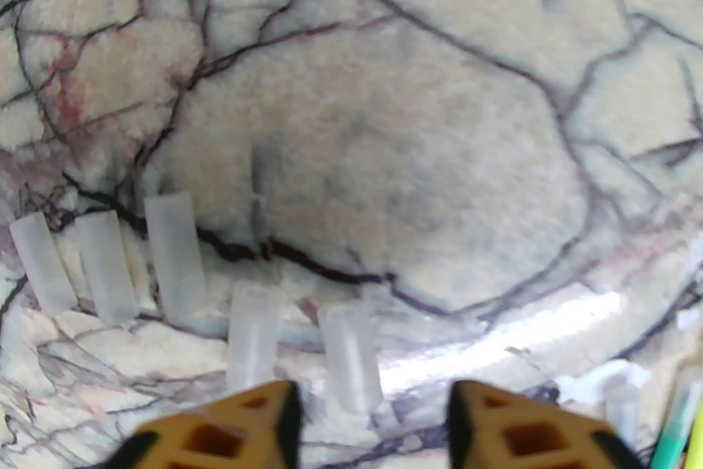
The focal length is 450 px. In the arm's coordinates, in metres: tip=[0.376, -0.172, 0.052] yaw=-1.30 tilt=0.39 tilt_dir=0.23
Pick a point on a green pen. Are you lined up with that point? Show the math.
Green pen: at (690, 385)
Going straight down, the gripper lands at: (349, 313)
Gap right in the image ≈ 0.161 m
Gap up in the image ≈ -0.058 m
Image right, in the arm's axes = (cos(yaw), sin(yaw)) = (cos(-1.30), sin(-1.30)) = (0.267, -0.964)
Image up, in the arm's axes = (-sin(yaw), cos(yaw)) = (0.964, 0.267)
Move = gap right * image right + gap up * image up = 0.161 * (0.267, -0.964) + (-0.058) * (0.964, 0.267) = (-0.013, -0.171) m
New position = tip + move = (0.376, -0.172) + (-0.013, -0.171) = (0.363, -0.343) m
Distance to move = sqrt((-0.013)^2 + (-0.171)^2) = 0.171 m
Lined up (within 0.02 m)? 0.171 >= 0.02, so no
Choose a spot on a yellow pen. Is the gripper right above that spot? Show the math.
Yellow pen: at (702, 442)
Going straight down, the gripper lands at: (349, 313)
Gap right in the image ≈ 0.183 m
Gap up in the image ≈ -0.097 m
Image right, in the arm's axes = (cos(yaw), sin(yaw)) = (cos(-1.30), sin(-1.30)) = (0.267, -0.964)
Image up, in the arm's axes = (-sin(yaw), cos(yaw)) = (0.964, 0.267)
Move = gap right * image right + gap up * image up = 0.183 * (0.267, -0.964) + (-0.097) * (0.964, 0.267) = (-0.045, -0.202) m
New position = tip + move = (0.376, -0.172) + (-0.045, -0.202) = (0.331, -0.374) m
Distance to move = sqrt((-0.045)^2 + (-0.202)^2) = 0.207 m
Lined up (within 0.02 m)? 0.207 >= 0.02, so no
